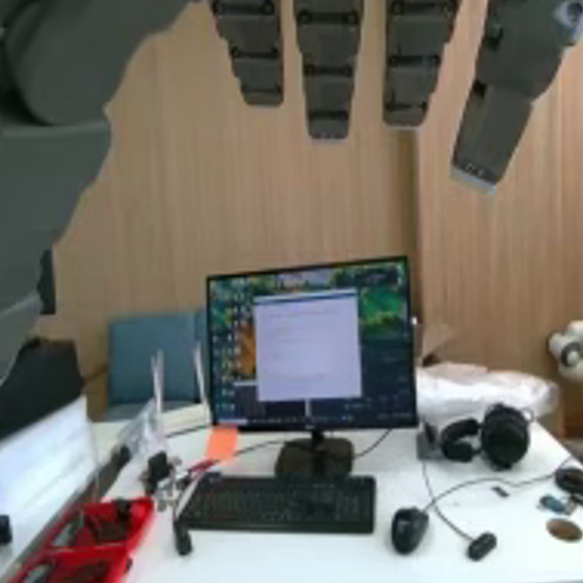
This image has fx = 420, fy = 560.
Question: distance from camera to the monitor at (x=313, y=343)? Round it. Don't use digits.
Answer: one hundred ten centimetres

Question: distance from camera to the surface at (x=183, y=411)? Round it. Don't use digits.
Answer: one hundred fifty-two centimetres

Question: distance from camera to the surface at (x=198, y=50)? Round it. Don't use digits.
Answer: two hundred seventy-four centimetres

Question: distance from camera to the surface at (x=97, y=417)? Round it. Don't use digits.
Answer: two hundred seventy-five centimetres

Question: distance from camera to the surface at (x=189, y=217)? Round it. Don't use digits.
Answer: two hundred eighty-three centimetres

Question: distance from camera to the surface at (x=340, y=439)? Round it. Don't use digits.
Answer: one hundred twenty centimetres

